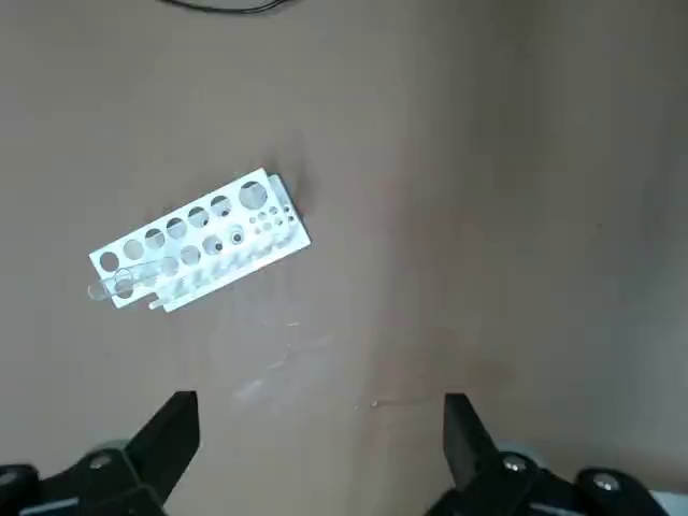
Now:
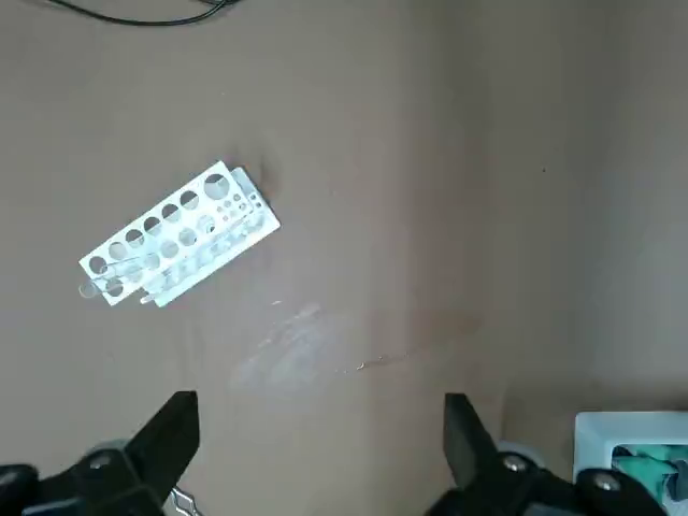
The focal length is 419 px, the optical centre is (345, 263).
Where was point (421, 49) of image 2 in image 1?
[487, 80]
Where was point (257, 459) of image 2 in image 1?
[246, 488]
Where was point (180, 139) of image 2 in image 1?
[215, 137]
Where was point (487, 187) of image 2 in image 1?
[534, 234]
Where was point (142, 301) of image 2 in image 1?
[151, 306]
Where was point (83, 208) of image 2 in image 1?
[100, 195]
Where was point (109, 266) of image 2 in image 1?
[123, 268]
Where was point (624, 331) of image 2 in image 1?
[657, 405]
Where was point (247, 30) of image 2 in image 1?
[305, 33]
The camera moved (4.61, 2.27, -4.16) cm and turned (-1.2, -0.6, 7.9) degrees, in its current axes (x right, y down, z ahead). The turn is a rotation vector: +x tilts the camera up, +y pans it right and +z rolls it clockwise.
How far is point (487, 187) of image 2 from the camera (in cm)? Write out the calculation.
In image 1: (534, 234)
Lens distortion: small
With the camera's turn undone = (534, 234) rotated by (1.2, 0.6, -7.9) degrees = (533, 199)
Disparity in x = 533 - 487 = 46 px
Pixels from centre = 533 - 345 = 188 px
Depth = (focal length * move right - pixels from centre * move ahead) / disparity = (419 * 4.61 - 188 * (-4.16)) / 46 = (1931.59 - (-782.08)) / 46 = 2713.67 / 46 = 59.0 cm
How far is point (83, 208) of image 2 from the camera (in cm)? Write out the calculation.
In image 1: (100, 195)
Lens distortion: small
With the camera's turn undone = (100, 195) rotated by (1.2, 0.6, -7.9) degrees = (98, 220)
Disparity in x = 98 - 83 = 15 px
Pixels from centre = 98 - 345 = -247 px
Depth = (focal length * move right - pixels from centre * move ahead) / disparity = (419 * 4.61 - (-247) * (-4.16)) / 15 = (1931.59 - 1027.52) / 15 = 904.07 / 15 = 60.3 cm
